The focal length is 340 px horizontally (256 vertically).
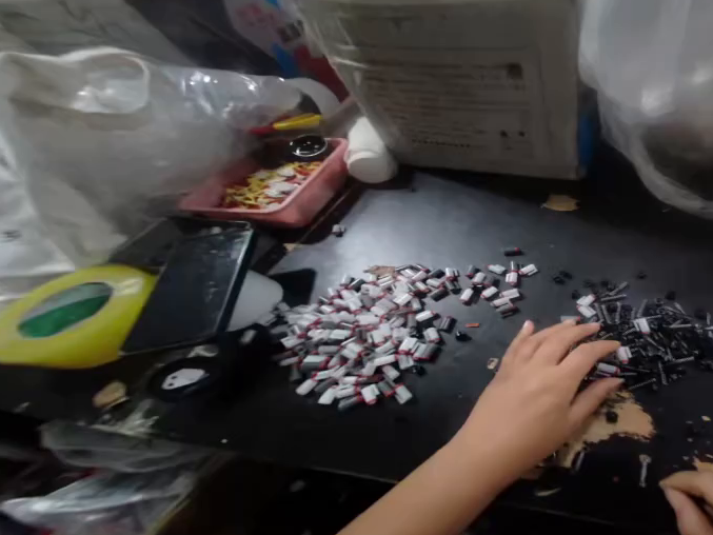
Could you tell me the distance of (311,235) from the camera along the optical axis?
0.548 meters

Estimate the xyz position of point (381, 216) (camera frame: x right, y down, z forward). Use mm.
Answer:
(29, -93, 517)

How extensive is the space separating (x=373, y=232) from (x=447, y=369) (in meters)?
0.261

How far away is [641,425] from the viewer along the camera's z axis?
0.673ft

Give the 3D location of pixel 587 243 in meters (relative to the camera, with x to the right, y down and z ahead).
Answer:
(0.238, -0.037, 0.335)

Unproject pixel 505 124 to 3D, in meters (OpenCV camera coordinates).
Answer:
(0.147, -0.224, 0.370)

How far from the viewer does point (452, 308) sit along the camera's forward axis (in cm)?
36.8

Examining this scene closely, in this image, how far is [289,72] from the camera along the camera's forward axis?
77.7 centimetres

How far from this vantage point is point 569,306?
297mm

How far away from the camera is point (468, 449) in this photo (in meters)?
0.219

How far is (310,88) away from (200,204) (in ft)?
0.909

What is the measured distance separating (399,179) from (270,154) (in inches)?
7.13

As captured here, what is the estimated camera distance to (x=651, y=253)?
0.289 meters

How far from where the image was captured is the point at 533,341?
0.816 ft

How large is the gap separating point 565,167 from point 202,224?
465 millimetres

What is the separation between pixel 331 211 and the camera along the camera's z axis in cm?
56.7

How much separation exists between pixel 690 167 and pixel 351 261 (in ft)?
1.455
